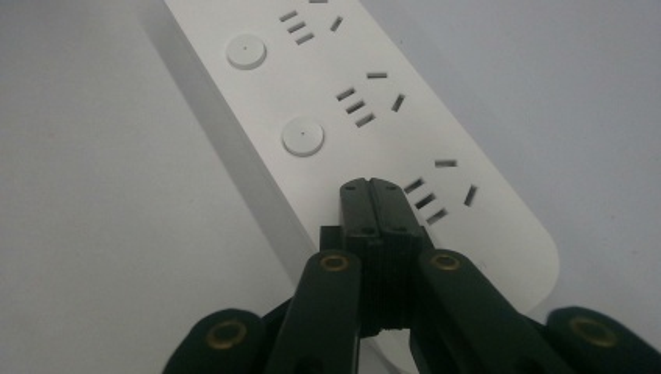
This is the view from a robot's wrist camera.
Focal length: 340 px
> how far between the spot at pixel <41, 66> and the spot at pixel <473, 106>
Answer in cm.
21 centimetres
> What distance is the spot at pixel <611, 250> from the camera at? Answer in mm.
140 millimetres
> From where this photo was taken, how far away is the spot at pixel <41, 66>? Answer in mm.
163 millimetres
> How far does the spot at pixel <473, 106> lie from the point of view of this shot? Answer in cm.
16 centimetres
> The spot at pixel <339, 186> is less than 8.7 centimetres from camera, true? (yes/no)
No
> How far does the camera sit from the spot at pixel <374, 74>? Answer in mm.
128 millimetres
